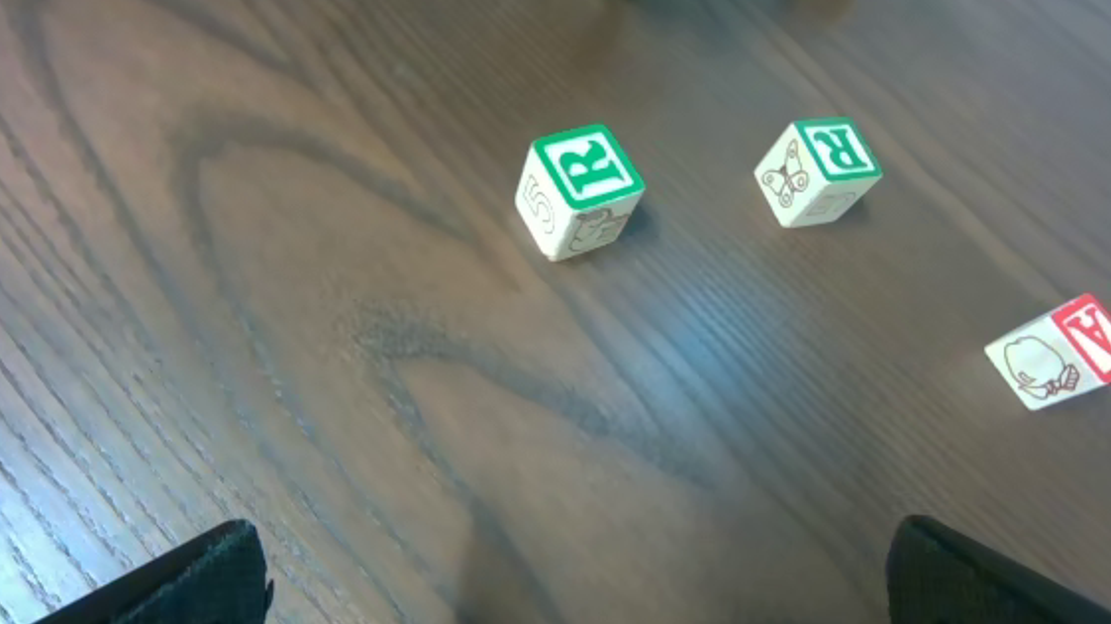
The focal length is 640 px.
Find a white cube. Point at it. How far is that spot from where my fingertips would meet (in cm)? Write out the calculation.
Where the fingertips would meet: at (565, 571), depth ≈ 9.5 cm
White cube: at (1068, 355), depth ≈ 23.0 cm
Ahead = object depth - fingertip depth = 23.0 - 9.5 = 13.5 cm
Right of the fingertips ≈ 18.2 cm
Down from the fingertips ≈ -2.8 cm
Distance = √(ahead² + right² + down²) = √(13.5² + 18.2² + (-2.8)²) = 22.8 cm
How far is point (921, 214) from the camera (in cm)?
28.4
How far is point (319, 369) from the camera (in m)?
0.187
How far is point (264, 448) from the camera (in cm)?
17.4
